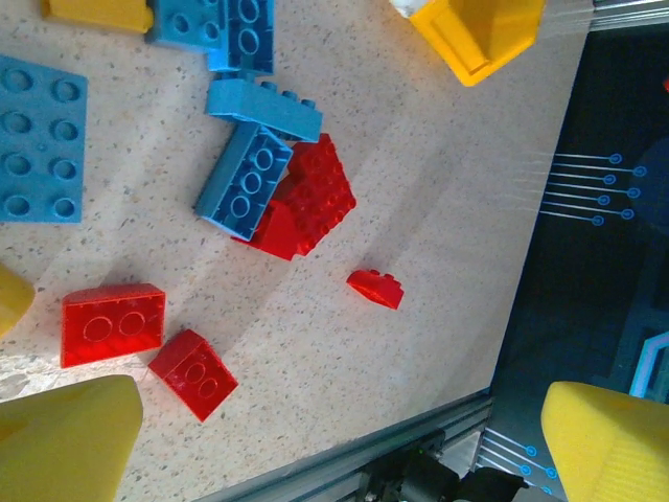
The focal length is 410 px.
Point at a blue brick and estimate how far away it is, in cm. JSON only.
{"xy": [43, 99], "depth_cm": 16.2}
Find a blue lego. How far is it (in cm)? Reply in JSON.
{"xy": [235, 99], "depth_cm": 21.5}
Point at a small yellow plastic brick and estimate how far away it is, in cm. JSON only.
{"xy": [138, 21], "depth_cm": 18.4}
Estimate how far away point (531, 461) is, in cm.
72.2
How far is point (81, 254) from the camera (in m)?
0.202
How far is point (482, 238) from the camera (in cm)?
57.0
